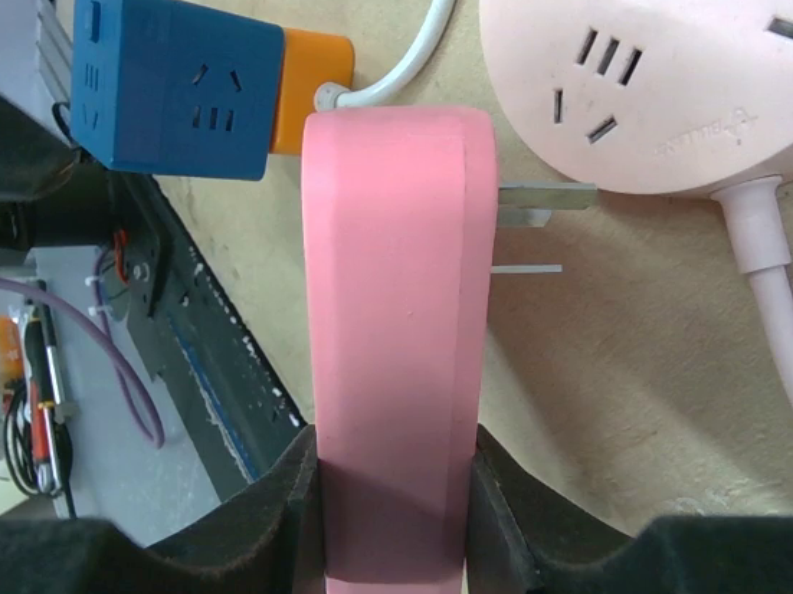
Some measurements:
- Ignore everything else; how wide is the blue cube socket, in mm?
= 77
